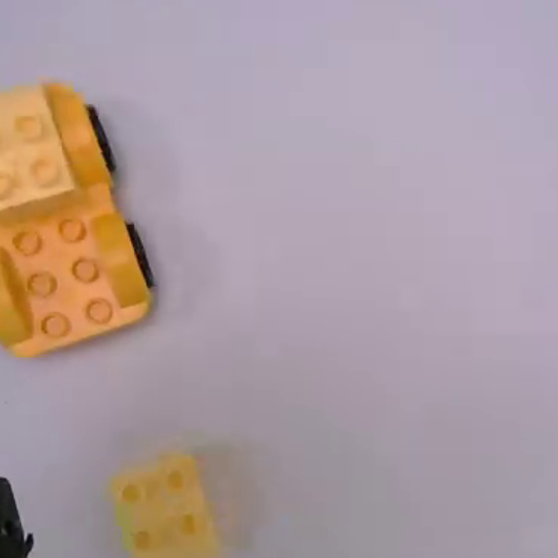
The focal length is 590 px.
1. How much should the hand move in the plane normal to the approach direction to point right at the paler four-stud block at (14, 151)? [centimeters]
9.8 centimeters to the left / 2.9 centimeters up.
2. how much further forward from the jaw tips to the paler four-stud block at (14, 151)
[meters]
About 0.126 meters.
